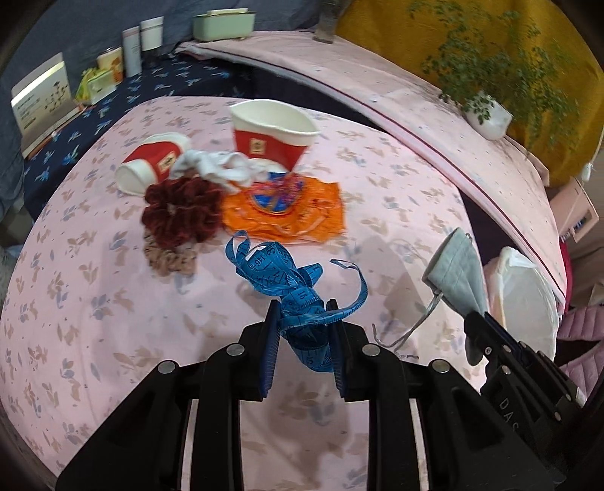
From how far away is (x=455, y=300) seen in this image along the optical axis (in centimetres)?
13.9

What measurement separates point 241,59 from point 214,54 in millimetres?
125

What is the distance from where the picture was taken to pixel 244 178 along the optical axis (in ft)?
0.671

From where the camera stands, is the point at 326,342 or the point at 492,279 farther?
the point at 492,279

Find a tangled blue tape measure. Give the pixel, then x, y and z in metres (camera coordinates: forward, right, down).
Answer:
(291, 280), at (0.121, -0.006, 0.018)

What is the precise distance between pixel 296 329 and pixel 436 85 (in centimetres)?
111.9

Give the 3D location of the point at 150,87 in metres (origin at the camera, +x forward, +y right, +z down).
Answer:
(0.424, -0.422, -0.437)

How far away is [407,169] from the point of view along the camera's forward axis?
13.37 inches

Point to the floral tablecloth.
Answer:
[94,302]

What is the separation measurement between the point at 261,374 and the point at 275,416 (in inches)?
4.84

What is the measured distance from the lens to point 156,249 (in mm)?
182

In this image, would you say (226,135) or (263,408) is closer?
(263,408)

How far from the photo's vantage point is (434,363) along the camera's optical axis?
62 mm

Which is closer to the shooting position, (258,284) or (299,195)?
(258,284)

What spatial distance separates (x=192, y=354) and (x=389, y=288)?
194 millimetres

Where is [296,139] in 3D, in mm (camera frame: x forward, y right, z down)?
(206, -6, -101)

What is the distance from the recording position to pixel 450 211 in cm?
30.9

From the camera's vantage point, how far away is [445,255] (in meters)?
0.148

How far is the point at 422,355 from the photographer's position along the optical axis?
0.625ft
